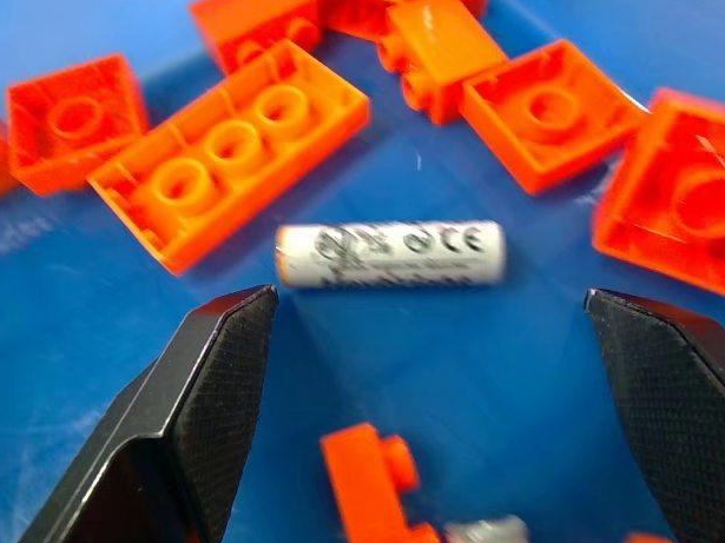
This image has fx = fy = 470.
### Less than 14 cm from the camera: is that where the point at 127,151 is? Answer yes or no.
yes

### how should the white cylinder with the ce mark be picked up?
grip it gently around the middle, without crushing it

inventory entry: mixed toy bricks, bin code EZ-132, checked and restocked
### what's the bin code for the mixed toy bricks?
it's EZ-132

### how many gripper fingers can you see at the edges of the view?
there are two gripper fingers in view.

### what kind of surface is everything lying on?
it's all lying on a smooth blue surface.

